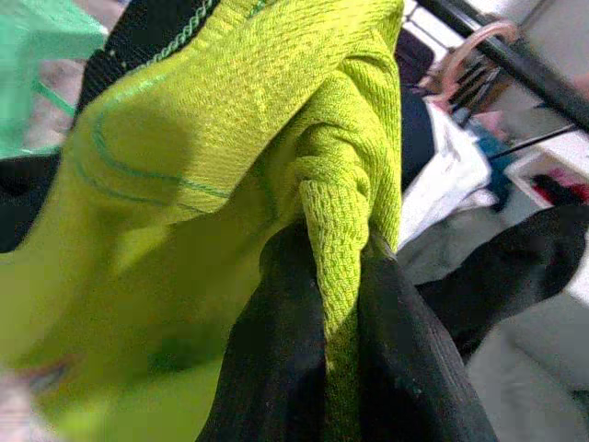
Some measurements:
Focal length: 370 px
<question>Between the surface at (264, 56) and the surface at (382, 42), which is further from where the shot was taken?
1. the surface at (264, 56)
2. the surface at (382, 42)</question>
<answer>2</answer>
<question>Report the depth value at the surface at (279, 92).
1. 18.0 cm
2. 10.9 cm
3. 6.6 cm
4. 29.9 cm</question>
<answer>3</answer>
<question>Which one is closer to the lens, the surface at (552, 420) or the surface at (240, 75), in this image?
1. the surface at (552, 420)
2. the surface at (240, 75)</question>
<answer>2</answer>
